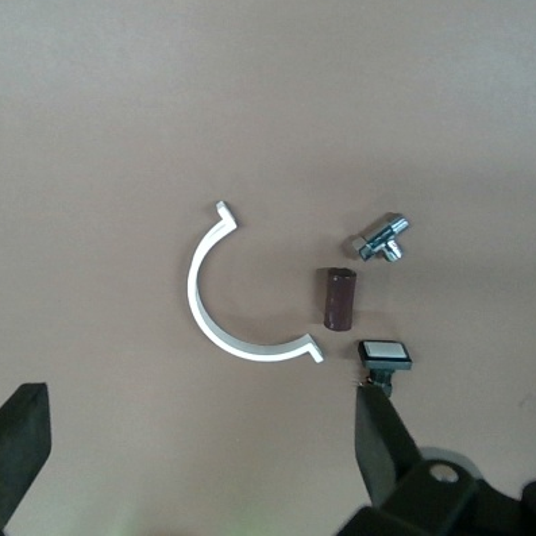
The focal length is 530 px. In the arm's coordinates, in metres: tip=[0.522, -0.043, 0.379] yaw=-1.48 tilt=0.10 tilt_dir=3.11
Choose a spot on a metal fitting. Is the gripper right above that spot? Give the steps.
Metal fitting: at (382, 238)
Going straight down, the gripper lands at: (229, 207)
Error right in the picture: about 0.153 m
Error up in the picture: about -0.032 m
Picture right, in the arm's axes = (cos(yaw), sin(yaw)) = (cos(-1.48), sin(-1.48)) = (0.091, -0.996)
Picture up, in the arm's axes = (-sin(yaw), cos(yaw)) = (0.996, 0.091)
Move = error right * picture right + error up * picture up = 0.153 * (0.091, -0.996) + (-0.032) * (0.996, 0.091) = (-0.018, -0.155) m
New position = tip + move = (0.522, -0.043) + (-0.018, -0.155) = (0.504, -0.198) m
Distance to move = sqrt((-0.018)^2 + (-0.155)^2) = 0.156 m
Lined up (within 0.02 m)? 0.156 >= 0.02, so no
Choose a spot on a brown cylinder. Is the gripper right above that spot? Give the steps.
Brown cylinder: at (340, 297)
Going straight down, the gripper lands at: (229, 207)
Error right in the picture: about 0.112 m
Error up in the picture: about -0.094 m
Picture right, in the arm's axes = (cos(yaw), sin(yaw)) = (cos(-1.48), sin(-1.48)) = (0.091, -0.996)
Picture up, in the arm's axes = (-sin(yaw), cos(yaw)) = (0.996, 0.091)
Move = error right * picture right + error up * picture up = 0.112 * (0.091, -0.996) + (-0.094) * (0.996, 0.091) = (-0.083, -0.120) m
New position = tip + move = (0.522, -0.043) + (-0.083, -0.120) = (0.439, -0.163) m
Distance to move = sqrt((-0.083)^2 + (-0.120)^2) = 0.146 m
Lined up (within 0.02 m)? 0.146 >= 0.02, so no
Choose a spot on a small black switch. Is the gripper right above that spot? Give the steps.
Small black switch: at (385, 357)
Going straight down, the gripper lands at: (229, 207)
Error right in the picture: about 0.160 m
Error up in the picture: about -0.159 m
Picture right, in the arm's axes = (cos(yaw), sin(yaw)) = (cos(-1.48), sin(-1.48)) = (0.091, -0.996)
Picture up, in the arm's axes = (-sin(yaw), cos(yaw)) = (0.996, 0.091)
Move = error right * picture right + error up * picture up = 0.160 * (0.091, -0.996) + (-0.159) * (0.996, 0.091) = (-0.144, -0.174) m
New position = tip + move = (0.522, -0.043) + (-0.144, -0.174) = (0.378, -0.217) m
Distance to move = sqrt((-0.144)^2 + (-0.174)^2) = 0.226 m
Lined up (within 0.02 m)? 0.226 >= 0.02, so no
